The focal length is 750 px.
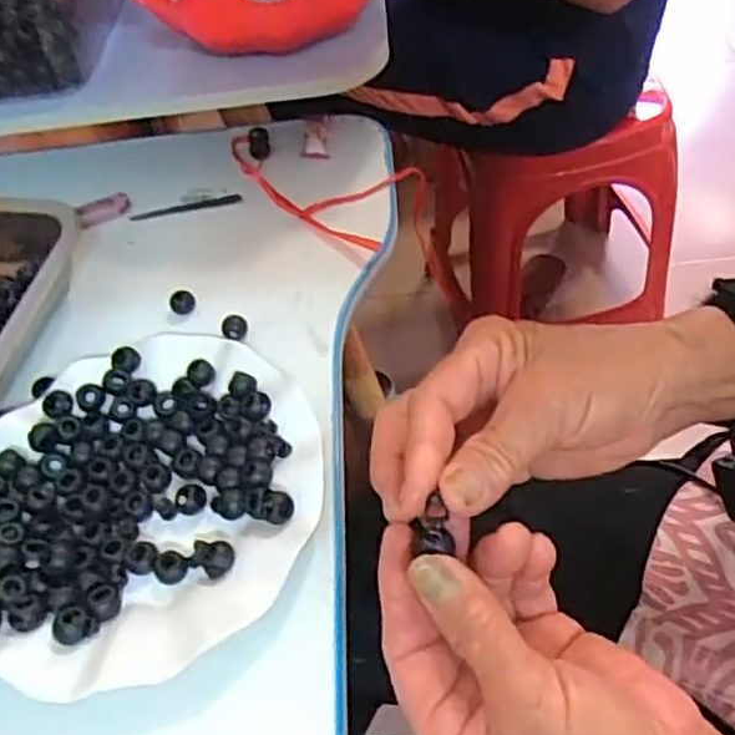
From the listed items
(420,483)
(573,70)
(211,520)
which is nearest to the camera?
(420,483)

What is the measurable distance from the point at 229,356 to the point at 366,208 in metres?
0.163

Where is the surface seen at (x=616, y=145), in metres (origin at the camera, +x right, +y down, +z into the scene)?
(0.301, -0.269, 0.877)

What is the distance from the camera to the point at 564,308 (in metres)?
1.182

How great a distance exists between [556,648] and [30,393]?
0.333m

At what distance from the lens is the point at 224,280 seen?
50.4cm

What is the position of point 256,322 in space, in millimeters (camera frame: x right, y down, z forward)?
(-69, -29, 474)

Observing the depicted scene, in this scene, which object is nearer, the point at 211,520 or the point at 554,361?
the point at 554,361

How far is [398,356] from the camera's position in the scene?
1.253 meters

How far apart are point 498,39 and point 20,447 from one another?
0.559 m

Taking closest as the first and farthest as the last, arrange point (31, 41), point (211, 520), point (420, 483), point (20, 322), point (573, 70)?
point (420, 483) < point (211, 520) < point (20, 322) < point (31, 41) < point (573, 70)

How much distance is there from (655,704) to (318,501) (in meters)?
0.174

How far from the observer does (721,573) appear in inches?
15.97

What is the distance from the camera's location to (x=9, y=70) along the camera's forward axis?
20.16 inches

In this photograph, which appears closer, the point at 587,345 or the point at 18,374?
the point at 587,345

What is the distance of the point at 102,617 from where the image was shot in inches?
14.38

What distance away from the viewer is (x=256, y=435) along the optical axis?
404 mm

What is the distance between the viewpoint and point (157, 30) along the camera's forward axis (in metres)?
0.557

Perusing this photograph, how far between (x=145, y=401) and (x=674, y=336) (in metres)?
0.284

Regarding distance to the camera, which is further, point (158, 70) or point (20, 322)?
point (158, 70)

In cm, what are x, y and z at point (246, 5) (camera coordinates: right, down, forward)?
(-7.5, -22.3, 45.7)

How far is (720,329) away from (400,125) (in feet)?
1.989

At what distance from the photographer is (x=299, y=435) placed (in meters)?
0.401
